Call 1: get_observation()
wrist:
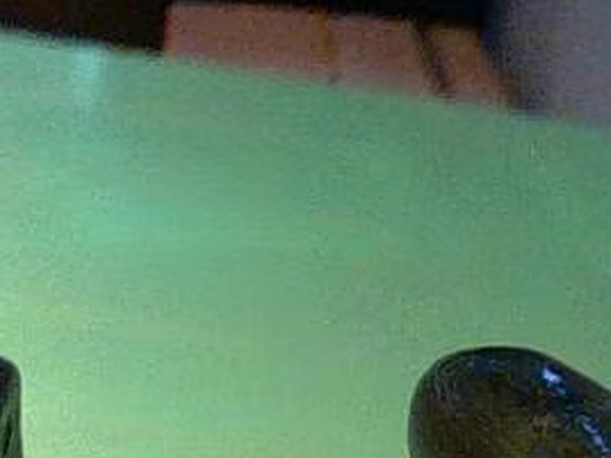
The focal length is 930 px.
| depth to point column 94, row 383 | 34.8 centimeters |
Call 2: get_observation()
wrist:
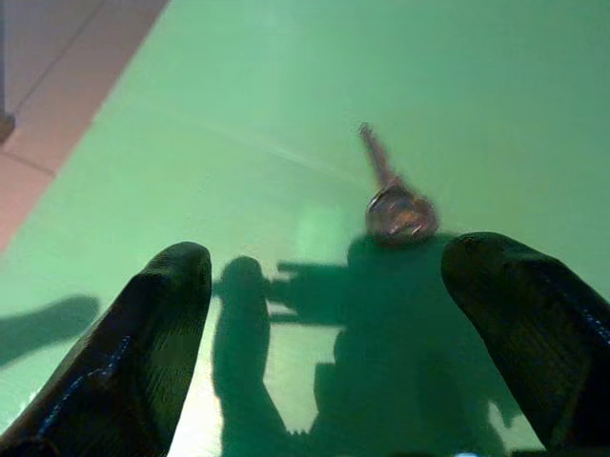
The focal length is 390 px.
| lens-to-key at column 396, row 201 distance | 14.4 centimeters |
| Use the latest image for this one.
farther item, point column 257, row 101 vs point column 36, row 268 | point column 257, row 101 |
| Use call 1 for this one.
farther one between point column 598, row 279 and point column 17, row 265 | point column 598, row 279 |
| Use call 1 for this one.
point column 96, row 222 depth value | 43.6 centimeters |
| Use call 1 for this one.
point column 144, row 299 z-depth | 39.5 centimeters |
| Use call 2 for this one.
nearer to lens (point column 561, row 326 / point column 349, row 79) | point column 561, row 326 |
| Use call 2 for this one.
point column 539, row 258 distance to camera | 7.6 centimeters |
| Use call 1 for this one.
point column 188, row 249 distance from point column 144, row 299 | 4.4 centimeters |
